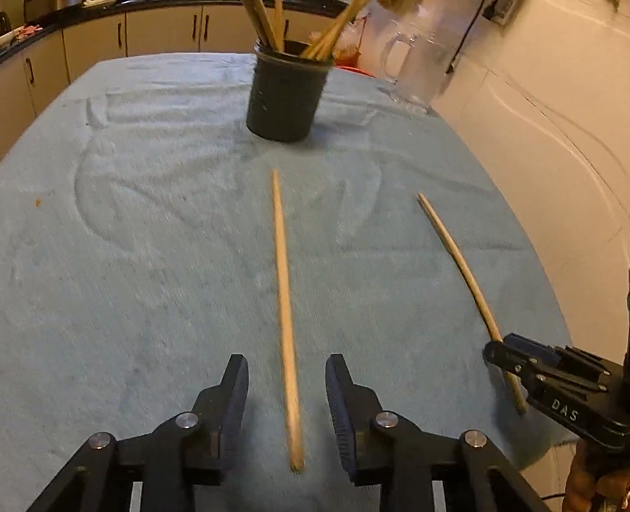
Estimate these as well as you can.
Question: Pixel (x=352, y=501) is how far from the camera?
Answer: About 4.9 in.

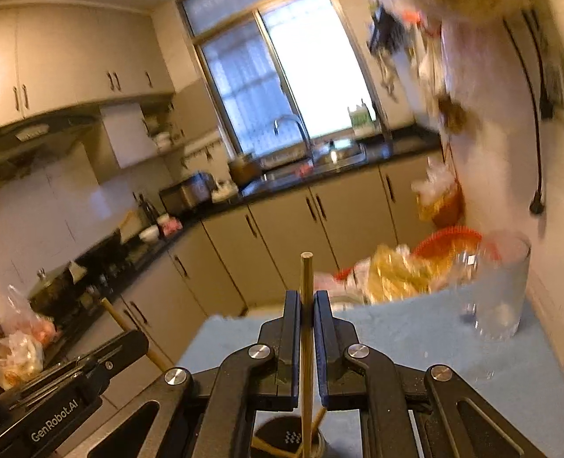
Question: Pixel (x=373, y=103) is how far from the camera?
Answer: About 61.7 in.

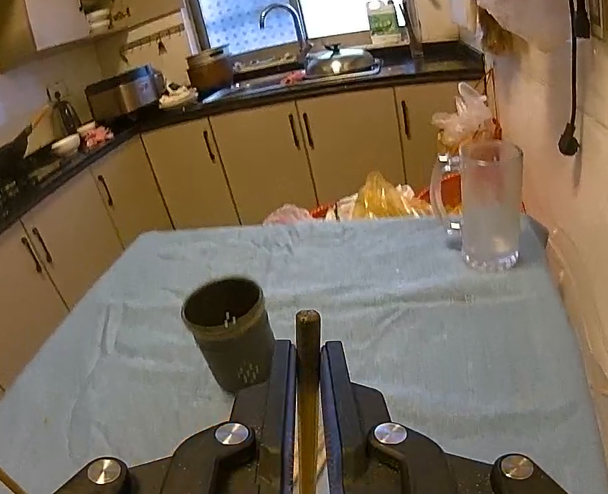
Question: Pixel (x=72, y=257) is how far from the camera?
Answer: About 50.5 in.

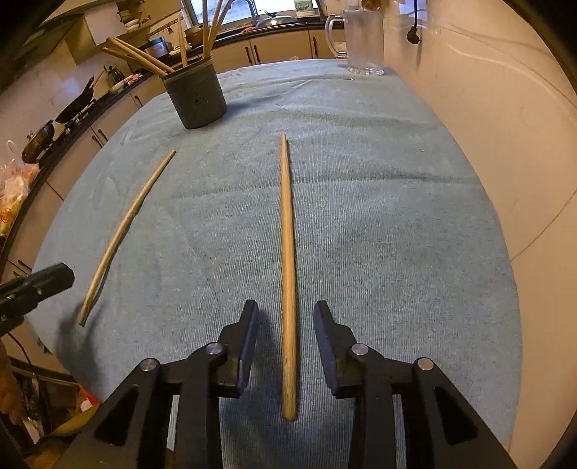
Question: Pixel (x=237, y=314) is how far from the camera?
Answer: About 5.2 in.

